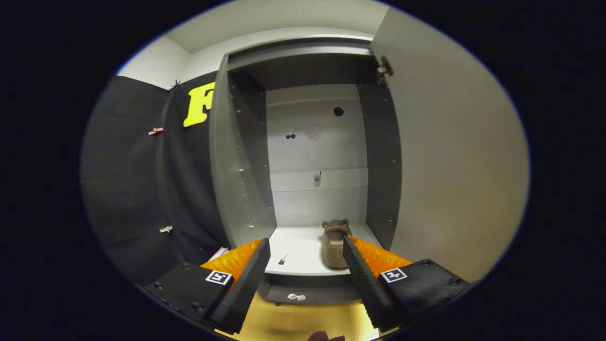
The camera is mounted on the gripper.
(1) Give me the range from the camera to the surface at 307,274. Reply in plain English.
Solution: The distance between the lens and the surface at 307,274 is 29.5 centimeters.
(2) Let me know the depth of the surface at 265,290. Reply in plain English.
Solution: In this image, the depth of the surface at 265,290 is roughly 35.2 centimeters.
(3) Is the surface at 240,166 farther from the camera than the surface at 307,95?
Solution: no
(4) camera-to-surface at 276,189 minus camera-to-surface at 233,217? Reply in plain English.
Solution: Compared with the surface at 233,217, the surface at 276,189 is farther from the lens by 27.9 centimeters.
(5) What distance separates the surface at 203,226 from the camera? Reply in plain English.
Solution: The surface at 203,226 sits 71.2 centimeters from the camera.
